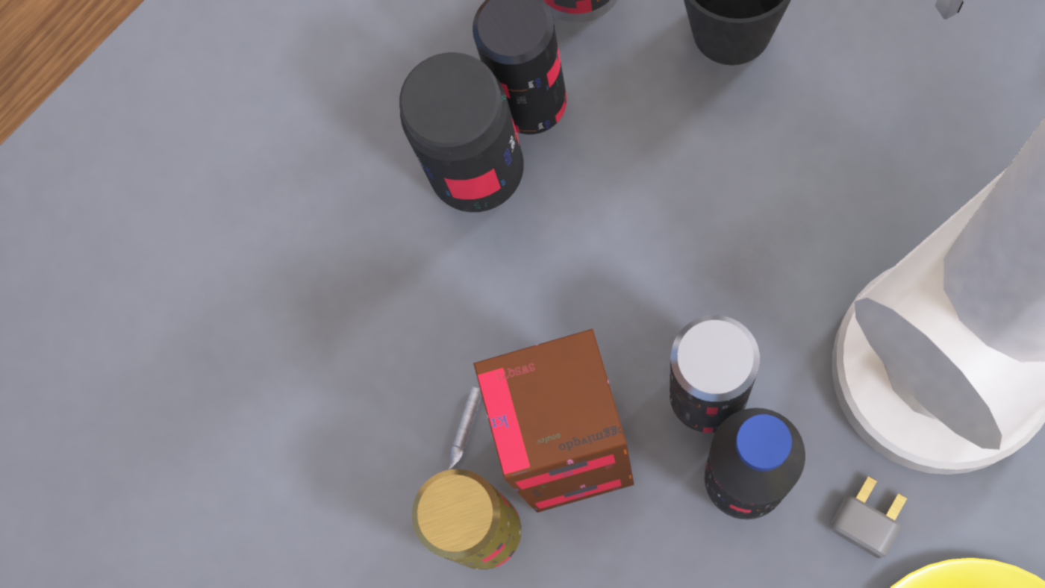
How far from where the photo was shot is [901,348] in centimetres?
74.8

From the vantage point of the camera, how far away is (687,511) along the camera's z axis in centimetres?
92.4

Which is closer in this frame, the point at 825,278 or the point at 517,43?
the point at 517,43

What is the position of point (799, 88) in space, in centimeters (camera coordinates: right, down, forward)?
(20.1, -14.9, 99.0)

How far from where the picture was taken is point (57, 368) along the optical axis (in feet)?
3.261

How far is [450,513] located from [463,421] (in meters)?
0.146

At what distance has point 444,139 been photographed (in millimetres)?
863

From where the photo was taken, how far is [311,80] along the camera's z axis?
3.381ft

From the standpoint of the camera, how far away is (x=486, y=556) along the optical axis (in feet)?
2.750

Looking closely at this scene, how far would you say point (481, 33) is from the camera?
0.880m

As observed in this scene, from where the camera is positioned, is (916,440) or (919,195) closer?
(916,440)

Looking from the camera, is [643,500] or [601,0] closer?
[643,500]

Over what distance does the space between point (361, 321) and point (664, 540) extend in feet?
0.867

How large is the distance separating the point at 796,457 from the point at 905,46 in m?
0.360

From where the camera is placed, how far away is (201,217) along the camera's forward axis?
1.012 m

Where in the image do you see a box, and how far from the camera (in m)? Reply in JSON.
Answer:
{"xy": [555, 421], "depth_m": 0.745}

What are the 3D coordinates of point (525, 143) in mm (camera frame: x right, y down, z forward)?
(2, -110, 1001)

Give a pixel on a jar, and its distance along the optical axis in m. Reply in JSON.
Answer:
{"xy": [462, 131], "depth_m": 0.863}
